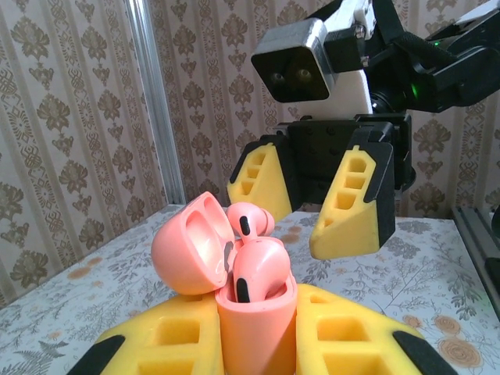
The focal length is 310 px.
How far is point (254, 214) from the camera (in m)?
0.10
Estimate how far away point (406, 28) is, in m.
0.58
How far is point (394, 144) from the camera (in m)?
0.19
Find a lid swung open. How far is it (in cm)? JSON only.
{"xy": [191, 244], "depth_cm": 6.9}
